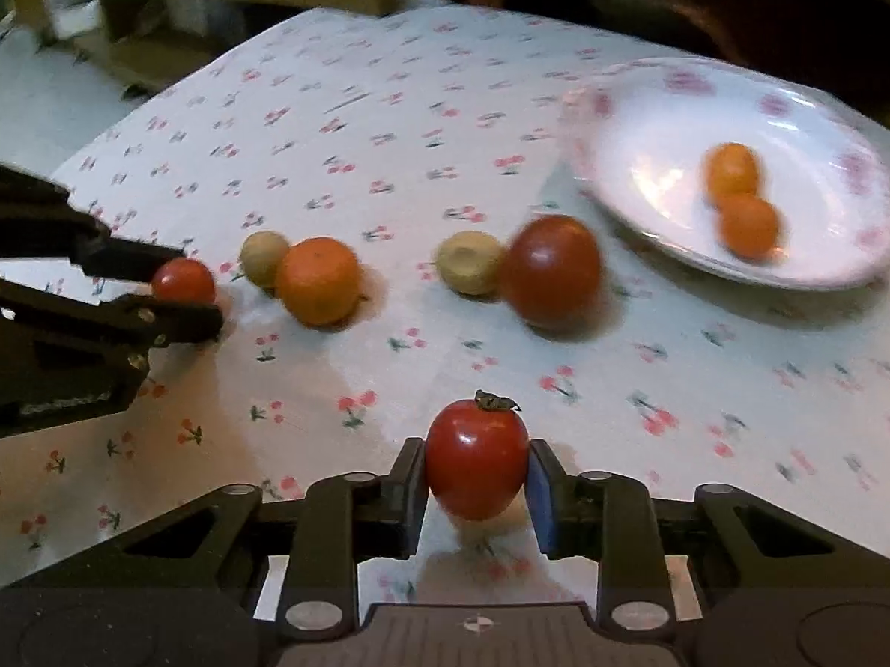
Prompt: After turning the image 90 degrees clockwise, is the orange at pixel [321, 269] below or above the dark red tomato at pixel [475, 438]?
Response: above

Prompt: Which side of the dark red tomato at pixel [475, 438] needs a block so the orange at pixel [321, 269] can't slide sideways into it, left or right, from the camera's view?
Response: left

Prompt: If this image were projected onto a see-through screen, is the cherry-print cloth at pixel [866, 411] on the left or right for viewers behind the screen?
Response: left

